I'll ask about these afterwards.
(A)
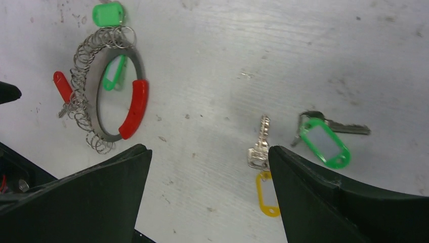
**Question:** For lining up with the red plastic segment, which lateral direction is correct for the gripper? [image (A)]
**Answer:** left

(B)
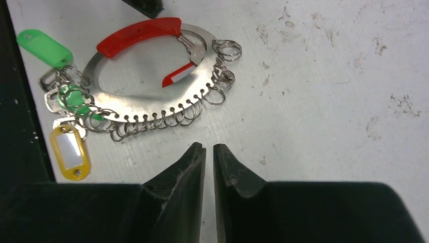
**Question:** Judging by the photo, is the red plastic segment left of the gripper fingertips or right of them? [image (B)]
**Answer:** left

